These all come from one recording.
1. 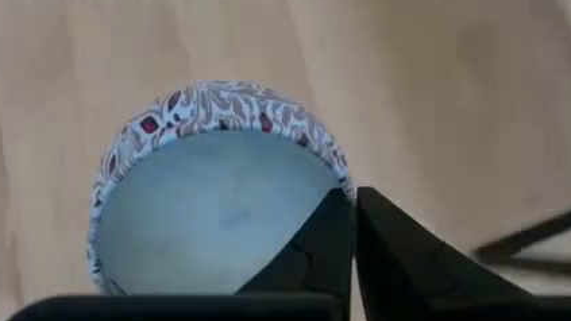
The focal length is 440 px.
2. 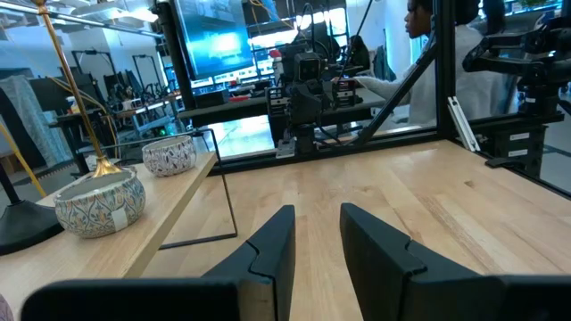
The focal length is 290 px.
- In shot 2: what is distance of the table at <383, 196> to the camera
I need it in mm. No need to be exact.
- 508 millimeters
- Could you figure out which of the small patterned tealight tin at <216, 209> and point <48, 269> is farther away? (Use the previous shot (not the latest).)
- point <48, 269>
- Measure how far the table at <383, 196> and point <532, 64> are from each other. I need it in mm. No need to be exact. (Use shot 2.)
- 556 millimeters
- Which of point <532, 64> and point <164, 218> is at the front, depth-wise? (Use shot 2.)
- point <164, 218>
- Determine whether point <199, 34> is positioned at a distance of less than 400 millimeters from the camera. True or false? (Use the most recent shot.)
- false
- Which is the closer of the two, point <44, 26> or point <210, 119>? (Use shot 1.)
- point <210, 119>
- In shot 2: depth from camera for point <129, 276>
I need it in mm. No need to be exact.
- 176 millimeters
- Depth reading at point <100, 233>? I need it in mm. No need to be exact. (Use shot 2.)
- 215 millimeters
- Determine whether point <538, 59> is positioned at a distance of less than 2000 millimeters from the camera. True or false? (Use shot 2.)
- true
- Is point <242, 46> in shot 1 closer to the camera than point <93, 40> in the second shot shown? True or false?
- true
